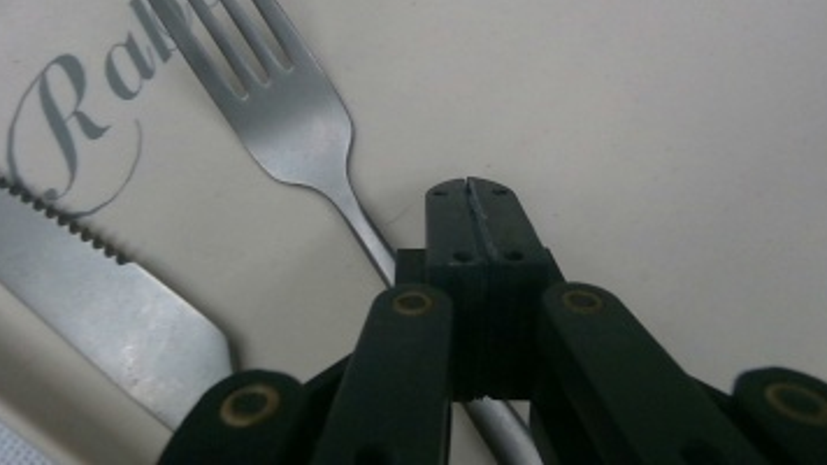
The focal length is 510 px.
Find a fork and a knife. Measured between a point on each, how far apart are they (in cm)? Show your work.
Fork: at (282, 98), depth ≈ 11.6 cm
Knife: at (73, 280), depth ≈ 10.8 cm
Difference in the image plane ≈ 5.9 cm
Depth difference = 11.6 − 10.8 = 0.8 cm
Total distance = √(difference in the image plane² + depth difference²) = √(5.9² + 0.8²) = 6.0 cm
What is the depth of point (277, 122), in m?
0.115
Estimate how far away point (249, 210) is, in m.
0.112
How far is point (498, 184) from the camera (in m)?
0.115
